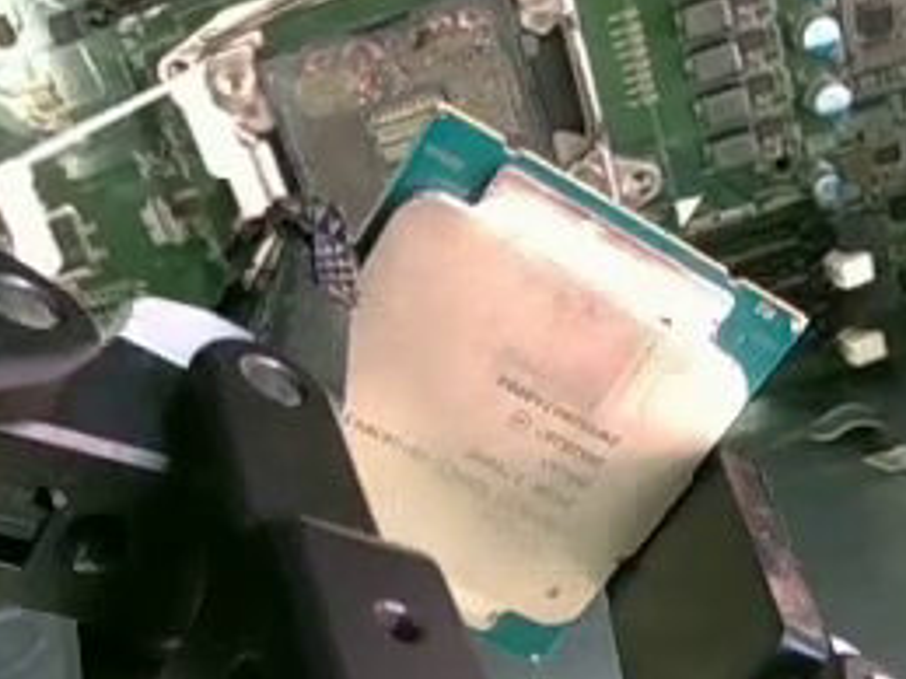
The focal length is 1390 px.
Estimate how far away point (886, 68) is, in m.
0.31
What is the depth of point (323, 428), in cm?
11.4
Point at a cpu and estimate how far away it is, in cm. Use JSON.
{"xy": [543, 418], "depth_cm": 15.1}
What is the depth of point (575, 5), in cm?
30.5
